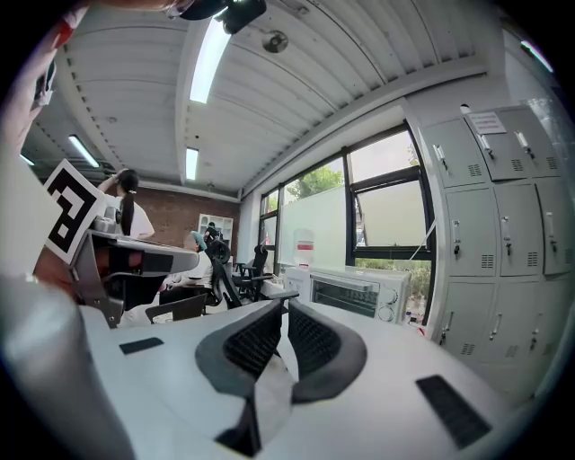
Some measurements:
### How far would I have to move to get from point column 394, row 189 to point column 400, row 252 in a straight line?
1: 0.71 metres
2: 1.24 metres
1

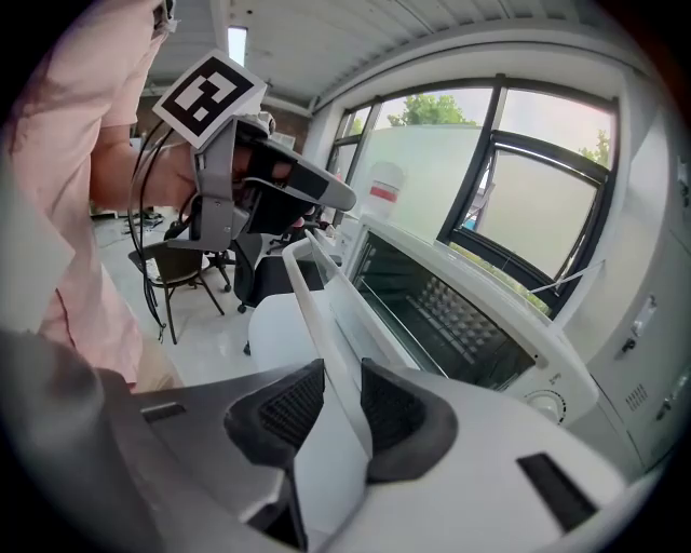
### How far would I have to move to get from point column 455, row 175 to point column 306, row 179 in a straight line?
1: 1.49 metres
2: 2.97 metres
1

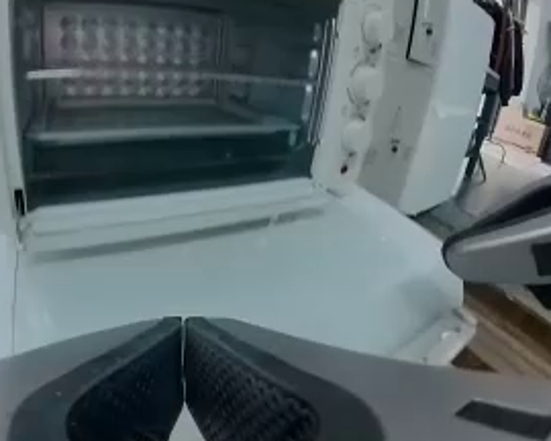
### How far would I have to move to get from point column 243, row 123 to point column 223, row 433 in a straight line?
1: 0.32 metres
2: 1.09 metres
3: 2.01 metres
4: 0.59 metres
1

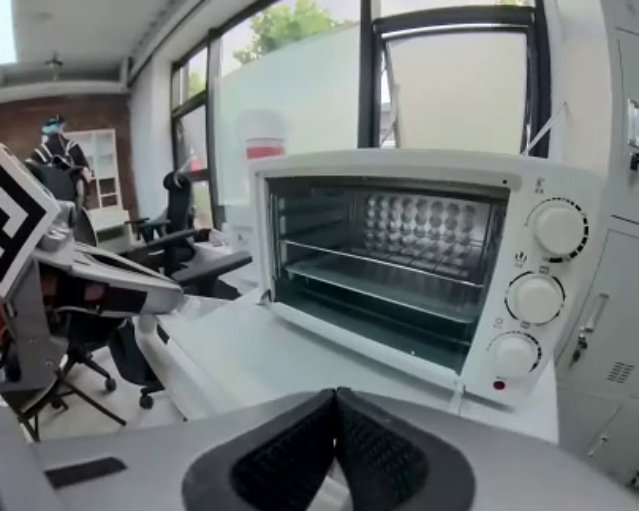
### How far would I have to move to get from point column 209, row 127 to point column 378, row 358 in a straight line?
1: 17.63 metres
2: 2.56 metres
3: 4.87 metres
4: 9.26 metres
2

